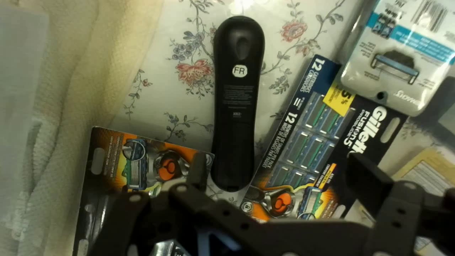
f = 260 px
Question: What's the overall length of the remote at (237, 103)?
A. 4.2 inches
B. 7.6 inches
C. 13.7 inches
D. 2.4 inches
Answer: B

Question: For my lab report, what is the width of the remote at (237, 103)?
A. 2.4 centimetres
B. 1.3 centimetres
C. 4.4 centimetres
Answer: C

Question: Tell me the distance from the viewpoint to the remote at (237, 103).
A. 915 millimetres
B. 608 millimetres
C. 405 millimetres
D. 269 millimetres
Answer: D

